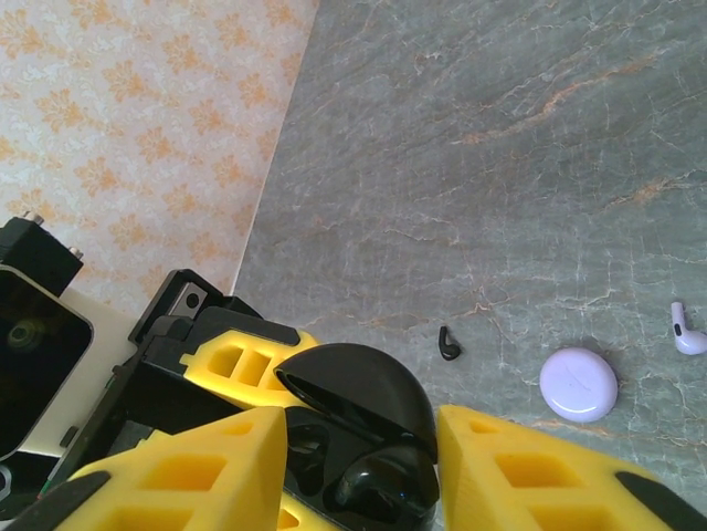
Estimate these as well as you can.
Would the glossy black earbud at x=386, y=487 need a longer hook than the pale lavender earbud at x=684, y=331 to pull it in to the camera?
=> no
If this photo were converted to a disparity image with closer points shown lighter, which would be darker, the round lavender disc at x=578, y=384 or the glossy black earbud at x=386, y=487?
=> the round lavender disc
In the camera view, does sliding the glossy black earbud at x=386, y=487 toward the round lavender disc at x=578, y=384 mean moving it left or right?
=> right
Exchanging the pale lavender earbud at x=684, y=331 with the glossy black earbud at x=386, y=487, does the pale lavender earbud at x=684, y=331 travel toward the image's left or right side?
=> left
